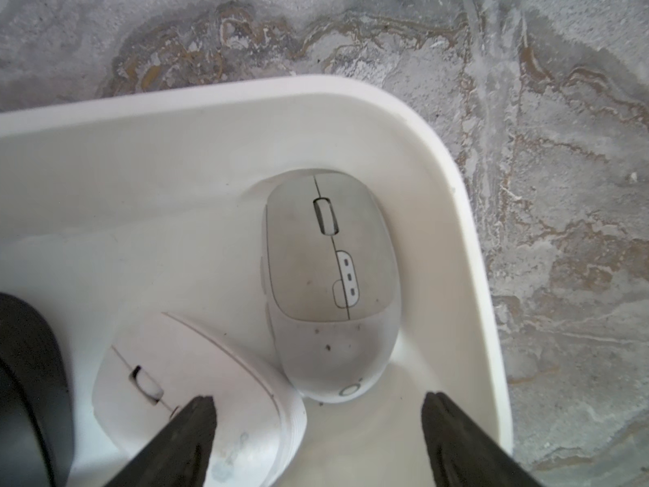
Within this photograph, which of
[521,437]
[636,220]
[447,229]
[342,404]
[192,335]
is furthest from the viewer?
[636,220]

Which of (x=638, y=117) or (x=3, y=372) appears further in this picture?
(x=638, y=117)

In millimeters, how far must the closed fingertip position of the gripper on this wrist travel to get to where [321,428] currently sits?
68

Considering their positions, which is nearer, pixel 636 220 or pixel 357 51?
pixel 357 51

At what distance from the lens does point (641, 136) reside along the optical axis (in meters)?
0.20

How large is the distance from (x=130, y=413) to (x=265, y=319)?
0.217 ft

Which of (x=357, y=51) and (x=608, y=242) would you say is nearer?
(x=357, y=51)

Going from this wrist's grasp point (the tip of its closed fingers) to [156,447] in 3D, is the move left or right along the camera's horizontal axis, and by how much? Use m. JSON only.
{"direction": "left", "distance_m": 0.040}

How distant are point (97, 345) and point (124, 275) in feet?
0.11

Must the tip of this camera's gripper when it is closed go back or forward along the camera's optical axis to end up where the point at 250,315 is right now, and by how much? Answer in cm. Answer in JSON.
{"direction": "forward", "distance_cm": 4.8}

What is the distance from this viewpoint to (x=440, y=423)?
0.264 feet

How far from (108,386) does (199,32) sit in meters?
0.17

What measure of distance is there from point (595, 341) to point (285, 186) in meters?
0.23

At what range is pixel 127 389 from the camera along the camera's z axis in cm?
11.4

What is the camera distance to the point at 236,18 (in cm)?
14.4

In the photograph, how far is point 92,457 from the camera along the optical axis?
4.97 inches

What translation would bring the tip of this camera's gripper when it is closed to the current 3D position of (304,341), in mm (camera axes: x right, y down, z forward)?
(-6, -17, 10)

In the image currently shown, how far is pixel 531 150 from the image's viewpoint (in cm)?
17.9

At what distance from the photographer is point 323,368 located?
110mm

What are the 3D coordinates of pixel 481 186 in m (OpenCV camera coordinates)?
(0.097, -0.033, 0.171)

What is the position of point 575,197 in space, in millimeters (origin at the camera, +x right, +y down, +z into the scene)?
(167, -28, 185)

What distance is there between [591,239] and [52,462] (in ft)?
1.04

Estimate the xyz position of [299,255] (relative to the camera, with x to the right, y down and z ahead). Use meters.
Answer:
(-0.010, 0.005, 0.111)

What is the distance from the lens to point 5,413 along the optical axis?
98mm

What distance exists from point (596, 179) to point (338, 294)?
203 mm

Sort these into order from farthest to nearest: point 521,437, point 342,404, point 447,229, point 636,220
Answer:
point 636,220 > point 521,437 > point 342,404 > point 447,229

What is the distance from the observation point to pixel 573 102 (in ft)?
0.61
